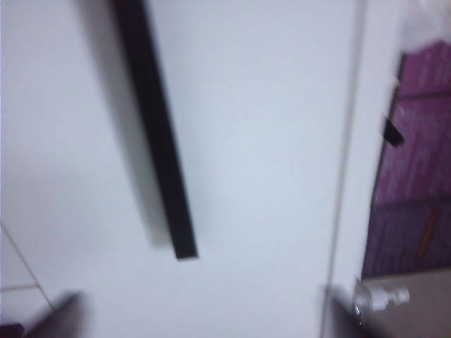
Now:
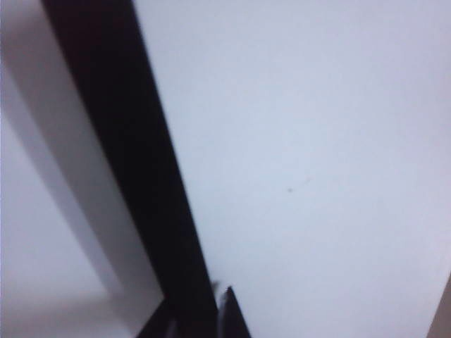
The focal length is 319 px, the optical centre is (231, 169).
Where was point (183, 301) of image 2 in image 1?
on the gripper
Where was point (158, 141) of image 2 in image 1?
moved
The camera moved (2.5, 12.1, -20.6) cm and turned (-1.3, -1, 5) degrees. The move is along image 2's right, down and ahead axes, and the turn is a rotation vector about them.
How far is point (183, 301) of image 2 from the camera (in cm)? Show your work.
Match in image 1: it moves with the camera, so can't triangulate
Depth ~ 9.0 cm
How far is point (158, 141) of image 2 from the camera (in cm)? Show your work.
Match in image 1: it moved, so can't triangulate
Depth ~ 7.7 cm
